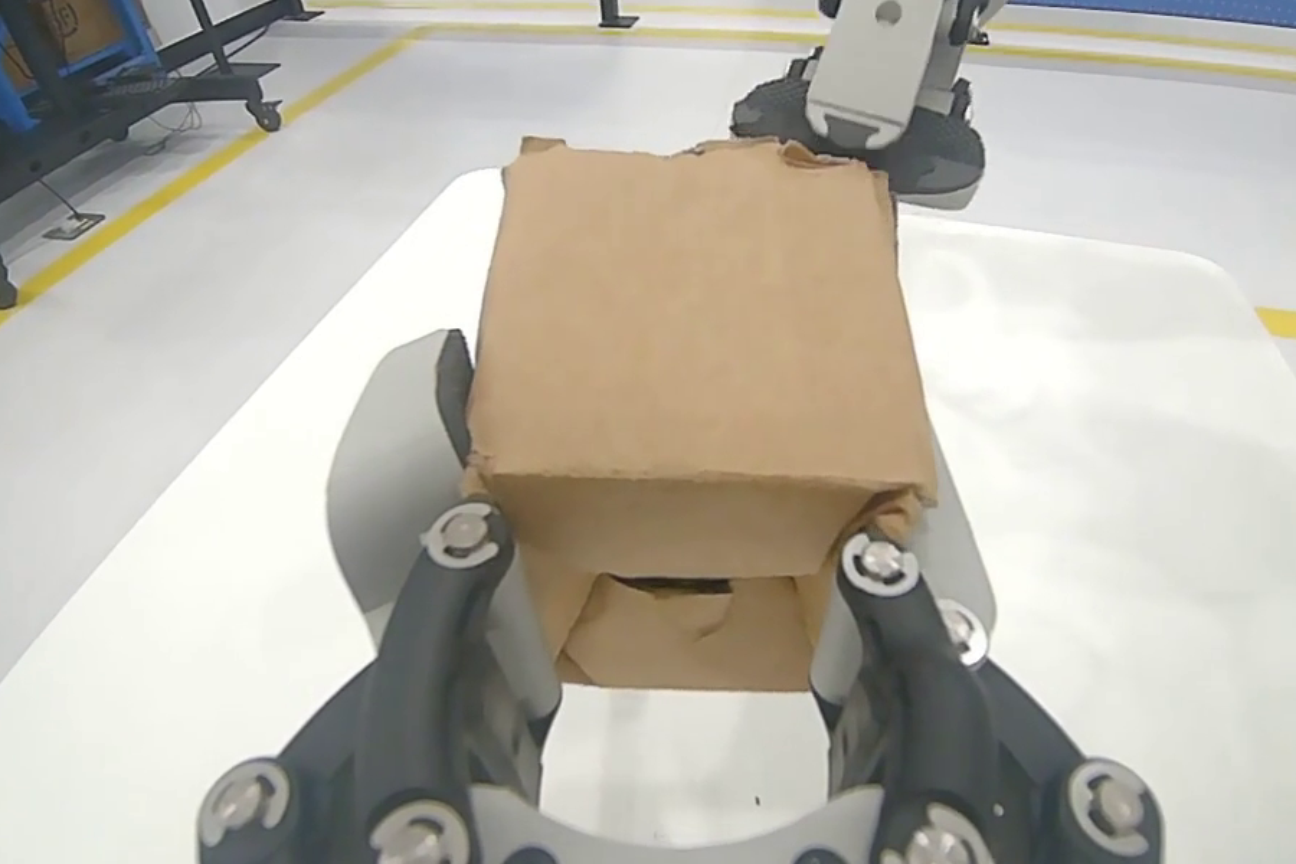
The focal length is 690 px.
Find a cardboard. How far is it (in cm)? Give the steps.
Position in the image: (699, 393)
Edge pixels: (470, 407), (928, 420)
Size in pixels = sqrt((928 - 470)^2 + (420 - 407)^2) = 458 px
Real size: about 6.6 cm
Depth = focal length * real size / size in pixels = 690 * 6.6 / 458 = 9.9 cm
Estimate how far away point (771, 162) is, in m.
0.130
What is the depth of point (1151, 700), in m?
0.253
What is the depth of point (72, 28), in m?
2.123
